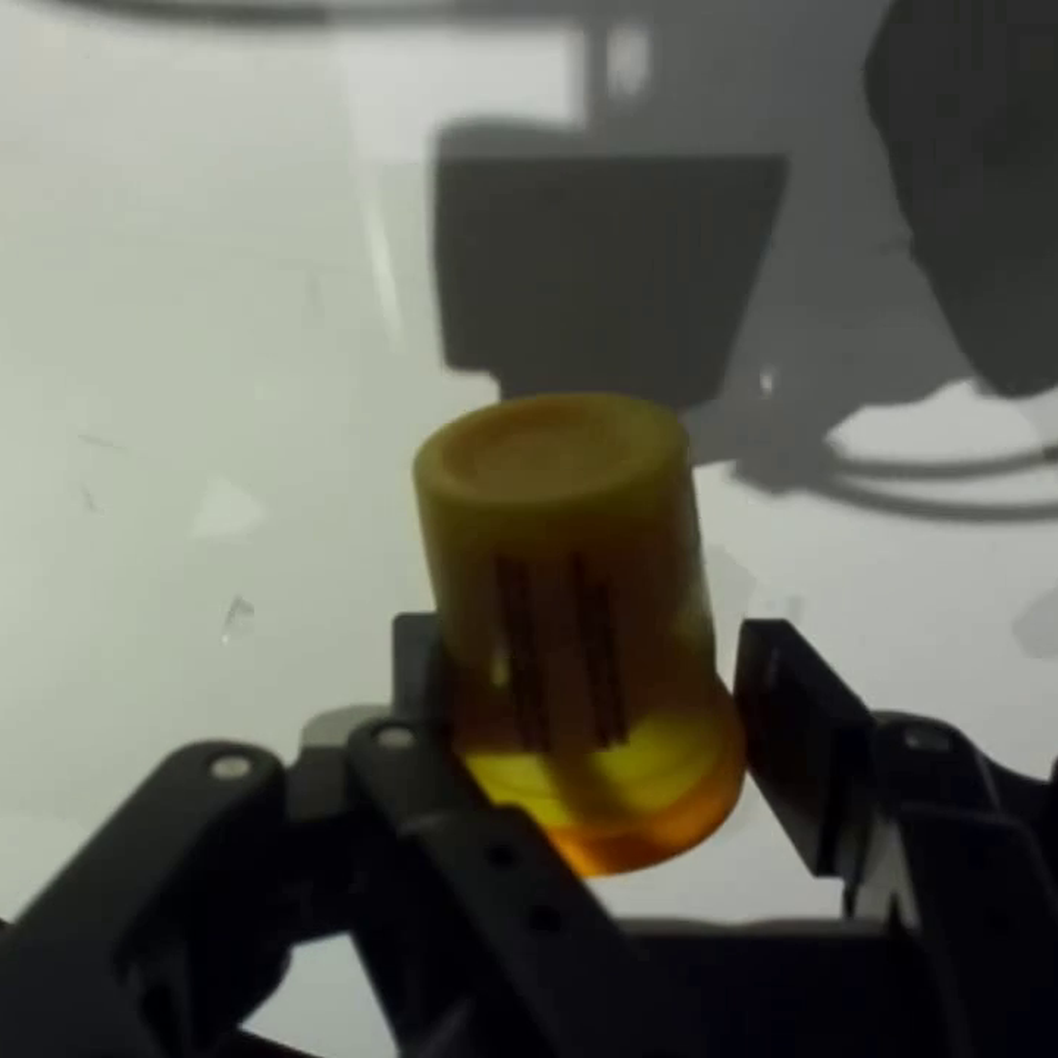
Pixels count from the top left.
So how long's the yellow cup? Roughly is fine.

7 centimetres

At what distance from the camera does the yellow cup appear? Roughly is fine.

14 centimetres

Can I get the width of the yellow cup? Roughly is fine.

4 centimetres

